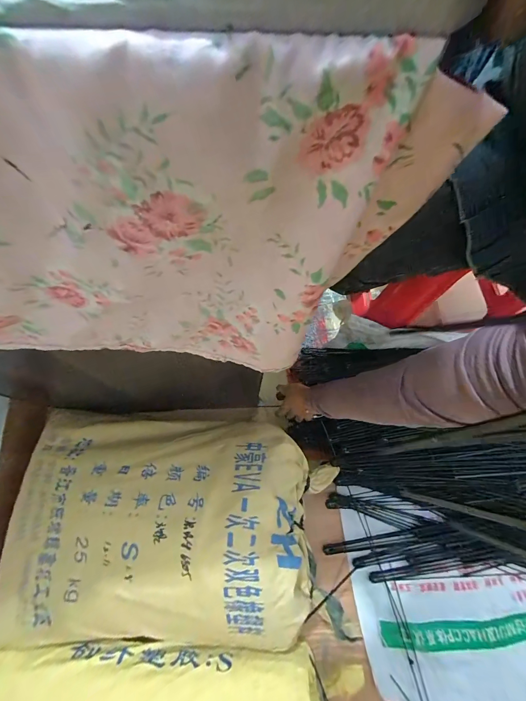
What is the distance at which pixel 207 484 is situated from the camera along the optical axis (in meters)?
0.522

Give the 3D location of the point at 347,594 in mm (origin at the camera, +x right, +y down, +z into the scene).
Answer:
(200, 584, 658)

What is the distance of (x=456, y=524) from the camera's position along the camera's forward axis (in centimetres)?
69.5

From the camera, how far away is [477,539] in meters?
0.694

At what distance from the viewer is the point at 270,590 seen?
444 millimetres

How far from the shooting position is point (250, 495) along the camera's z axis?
1.602ft

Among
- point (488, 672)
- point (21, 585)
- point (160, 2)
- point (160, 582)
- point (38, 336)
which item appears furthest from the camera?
point (488, 672)

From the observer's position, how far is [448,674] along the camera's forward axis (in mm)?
624

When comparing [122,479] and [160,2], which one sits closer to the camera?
[160,2]

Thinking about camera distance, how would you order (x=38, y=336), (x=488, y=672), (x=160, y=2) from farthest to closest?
1. (x=488, y=672)
2. (x=38, y=336)
3. (x=160, y=2)

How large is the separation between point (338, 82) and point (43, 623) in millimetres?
828

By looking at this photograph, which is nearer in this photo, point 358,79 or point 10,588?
point 358,79

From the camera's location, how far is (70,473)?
1.878ft

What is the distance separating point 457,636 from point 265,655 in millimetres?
466

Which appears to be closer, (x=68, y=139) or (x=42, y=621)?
(x=68, y=139)

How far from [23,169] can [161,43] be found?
0.067 meters

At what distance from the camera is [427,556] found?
27.05 inches

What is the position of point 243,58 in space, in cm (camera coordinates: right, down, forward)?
(-0.6, -7.6, 7.9)

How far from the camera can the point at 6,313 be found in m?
0.190

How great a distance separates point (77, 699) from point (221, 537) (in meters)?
0.402

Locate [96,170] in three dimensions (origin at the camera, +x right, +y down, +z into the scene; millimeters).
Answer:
(-57, -61, 99)

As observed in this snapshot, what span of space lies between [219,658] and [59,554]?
36.9 centimetres

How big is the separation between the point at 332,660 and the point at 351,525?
0.275 metres
